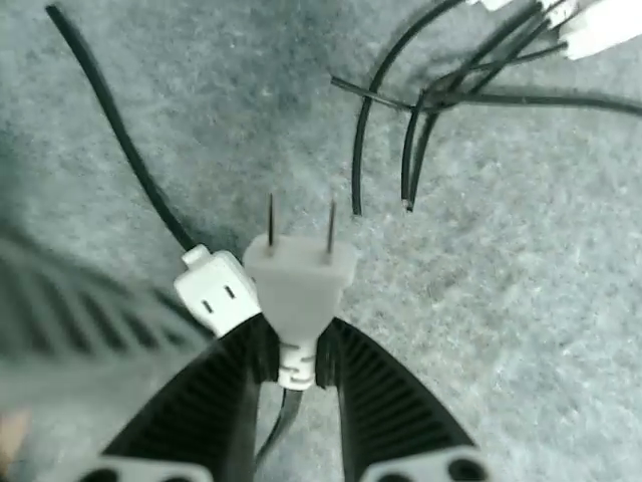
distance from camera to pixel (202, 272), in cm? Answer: approximately 20.5 centimeters
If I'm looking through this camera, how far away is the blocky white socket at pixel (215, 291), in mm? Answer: approximately 205 millimeters
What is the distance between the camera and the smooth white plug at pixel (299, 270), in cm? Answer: approximately 9.1 centimeters
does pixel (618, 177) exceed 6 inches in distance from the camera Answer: yep
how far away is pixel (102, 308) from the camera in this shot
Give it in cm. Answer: approximately 21.7 centimeters
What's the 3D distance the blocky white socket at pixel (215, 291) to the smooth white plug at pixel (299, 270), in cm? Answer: approximately 12.5 centimeters
